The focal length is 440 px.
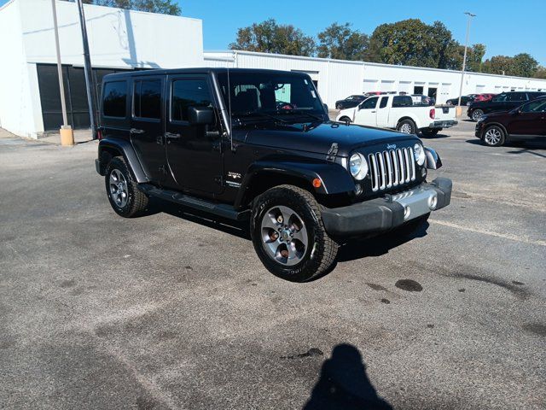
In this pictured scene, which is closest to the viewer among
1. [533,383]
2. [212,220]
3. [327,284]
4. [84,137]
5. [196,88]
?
[533,383]

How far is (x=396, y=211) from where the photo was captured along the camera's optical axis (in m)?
3.93

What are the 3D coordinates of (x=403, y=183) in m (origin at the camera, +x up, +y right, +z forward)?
(0.22, 1.33, 4.52)

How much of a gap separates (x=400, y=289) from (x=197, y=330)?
1.91 m

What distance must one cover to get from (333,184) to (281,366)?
1554 millimetres

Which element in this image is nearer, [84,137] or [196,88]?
[196,88]

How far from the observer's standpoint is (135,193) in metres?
6.14

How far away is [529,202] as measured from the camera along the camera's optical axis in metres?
7.43

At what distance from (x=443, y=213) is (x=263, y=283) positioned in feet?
12.3

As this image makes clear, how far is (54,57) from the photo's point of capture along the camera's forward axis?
1939 cm

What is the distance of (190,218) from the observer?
21.4 feet

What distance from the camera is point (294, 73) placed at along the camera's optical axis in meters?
5.63

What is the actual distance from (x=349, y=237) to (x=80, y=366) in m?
2.26

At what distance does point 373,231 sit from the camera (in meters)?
3.82

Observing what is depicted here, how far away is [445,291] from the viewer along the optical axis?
161 inches

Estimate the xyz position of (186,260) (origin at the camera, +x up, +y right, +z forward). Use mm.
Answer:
(-606, -953, 4863)

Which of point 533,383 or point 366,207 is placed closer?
point 533,383

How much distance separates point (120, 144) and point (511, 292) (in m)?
5.09

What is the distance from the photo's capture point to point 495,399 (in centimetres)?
260

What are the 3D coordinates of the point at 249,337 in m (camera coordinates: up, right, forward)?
(-0.99, -0.17, 3.29)

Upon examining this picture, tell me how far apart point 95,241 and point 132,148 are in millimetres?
1389

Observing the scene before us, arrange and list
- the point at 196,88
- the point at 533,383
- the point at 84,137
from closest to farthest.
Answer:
the point at 533,383 < the point at 196,88 < the point at 84,137

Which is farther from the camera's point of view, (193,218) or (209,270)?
(193,218)
